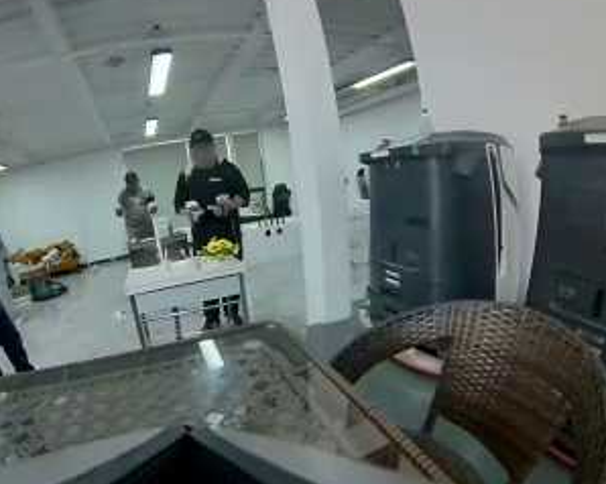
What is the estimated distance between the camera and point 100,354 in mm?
2066

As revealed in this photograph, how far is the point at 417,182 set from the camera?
1.322m

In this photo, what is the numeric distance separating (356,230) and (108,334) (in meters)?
4.043

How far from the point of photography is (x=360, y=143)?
5.913 m

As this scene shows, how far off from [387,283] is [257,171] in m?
4.600

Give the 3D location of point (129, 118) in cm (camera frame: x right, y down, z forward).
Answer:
(-258.4, -203.6, 415.1)

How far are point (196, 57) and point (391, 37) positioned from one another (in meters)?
2.327

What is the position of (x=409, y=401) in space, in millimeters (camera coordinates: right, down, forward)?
(471, 633, 1219)

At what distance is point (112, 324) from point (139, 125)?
10.854 feet

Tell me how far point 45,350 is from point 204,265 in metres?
2.054

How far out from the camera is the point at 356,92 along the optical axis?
534.0 centimetres

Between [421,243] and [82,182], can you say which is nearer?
[421,243]

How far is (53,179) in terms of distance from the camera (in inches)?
153.96

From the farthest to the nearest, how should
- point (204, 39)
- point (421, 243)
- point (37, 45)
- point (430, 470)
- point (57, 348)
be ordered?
1. point (204, 39)
2. point (57, 348)
3. point (37, 45)
4. point (421, 243)
5. point (430, 470)

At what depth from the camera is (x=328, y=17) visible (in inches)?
114.60

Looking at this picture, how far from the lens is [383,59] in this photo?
4.256 m

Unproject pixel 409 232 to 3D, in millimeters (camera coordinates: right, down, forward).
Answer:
(464, -43, 1396)

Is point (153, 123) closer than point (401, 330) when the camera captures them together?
No

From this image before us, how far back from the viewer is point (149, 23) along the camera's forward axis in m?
2.166

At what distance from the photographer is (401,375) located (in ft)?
4.544

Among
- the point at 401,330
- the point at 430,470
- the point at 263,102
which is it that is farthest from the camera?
the point at 263,102

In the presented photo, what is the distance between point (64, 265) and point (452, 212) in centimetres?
539.5

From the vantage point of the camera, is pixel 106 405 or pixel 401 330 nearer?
pixel 106 405
